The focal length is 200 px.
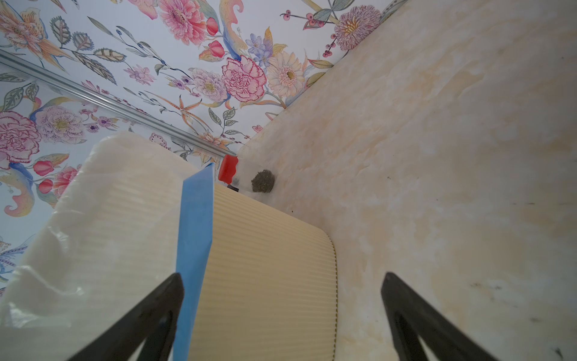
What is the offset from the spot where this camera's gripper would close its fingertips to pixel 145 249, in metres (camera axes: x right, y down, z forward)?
(-0.097, 0.000, 0.047)

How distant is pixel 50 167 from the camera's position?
66.0 cm

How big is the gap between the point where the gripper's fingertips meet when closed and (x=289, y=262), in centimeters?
16.1

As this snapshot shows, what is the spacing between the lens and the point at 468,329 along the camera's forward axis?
167 mm

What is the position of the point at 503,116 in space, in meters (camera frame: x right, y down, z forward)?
(0.212, -0.050, 0.193)

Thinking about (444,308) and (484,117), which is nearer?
(444,308)

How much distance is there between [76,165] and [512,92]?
1.062m

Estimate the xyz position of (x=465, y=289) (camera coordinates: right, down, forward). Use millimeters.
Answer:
(161, 95, 176)

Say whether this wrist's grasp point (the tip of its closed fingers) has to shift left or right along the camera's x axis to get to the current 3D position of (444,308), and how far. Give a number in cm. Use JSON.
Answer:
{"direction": "right", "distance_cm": 14.8}

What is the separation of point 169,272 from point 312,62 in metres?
0.494

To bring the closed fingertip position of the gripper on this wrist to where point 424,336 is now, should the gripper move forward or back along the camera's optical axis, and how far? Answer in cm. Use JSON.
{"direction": "back", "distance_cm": 2.5}

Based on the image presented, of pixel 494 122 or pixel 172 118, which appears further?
pixel 172 118

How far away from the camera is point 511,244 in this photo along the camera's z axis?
0.163 metres

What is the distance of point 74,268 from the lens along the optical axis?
0.123 m

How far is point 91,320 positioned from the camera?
119mm

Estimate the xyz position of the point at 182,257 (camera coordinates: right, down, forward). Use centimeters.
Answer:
(-7.3, 5.8, 14.9)

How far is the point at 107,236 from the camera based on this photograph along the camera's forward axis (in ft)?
0.447

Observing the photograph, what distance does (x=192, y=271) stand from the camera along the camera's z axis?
0.486ft

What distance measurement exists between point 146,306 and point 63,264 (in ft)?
0.318

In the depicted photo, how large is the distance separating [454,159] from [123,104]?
3.338 feet

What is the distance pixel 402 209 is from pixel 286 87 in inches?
17.45

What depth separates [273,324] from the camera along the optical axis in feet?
0.688

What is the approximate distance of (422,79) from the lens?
0.913 feet

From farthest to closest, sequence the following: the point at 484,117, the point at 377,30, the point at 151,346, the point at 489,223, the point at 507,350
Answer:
1. the point at 377,30
2. the point at 484,117
3. the point at 489,223
4. the point at 507,350
5. the point at 151,346

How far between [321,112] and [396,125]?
8.16 inches

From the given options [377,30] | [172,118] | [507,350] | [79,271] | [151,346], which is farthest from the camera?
[172,118]
